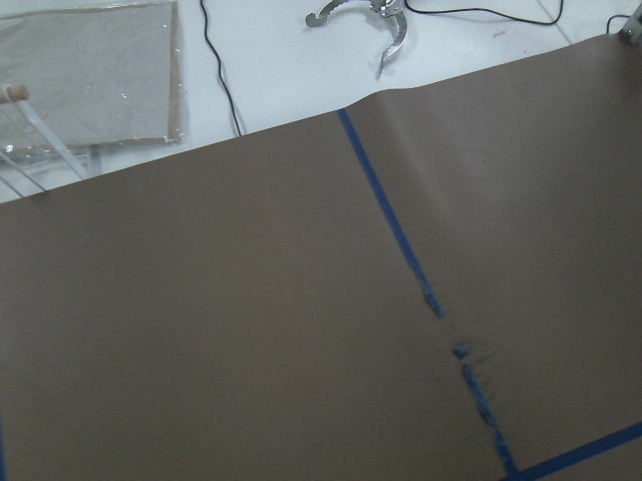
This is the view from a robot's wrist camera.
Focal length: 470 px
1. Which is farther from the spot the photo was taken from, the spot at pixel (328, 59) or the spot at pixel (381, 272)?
The farther one is the spot at pixel (328, 59).
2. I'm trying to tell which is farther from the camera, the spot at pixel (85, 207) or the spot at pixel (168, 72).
The spot at pixel (168, 72).
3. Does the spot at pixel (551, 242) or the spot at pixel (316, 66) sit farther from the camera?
My answer is the spot at pixel (316, 66).
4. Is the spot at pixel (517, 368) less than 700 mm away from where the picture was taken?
yes
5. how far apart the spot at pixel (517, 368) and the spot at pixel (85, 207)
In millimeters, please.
About 451 mm, straight-line.
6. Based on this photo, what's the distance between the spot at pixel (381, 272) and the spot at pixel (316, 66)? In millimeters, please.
I'd say 388 mm.
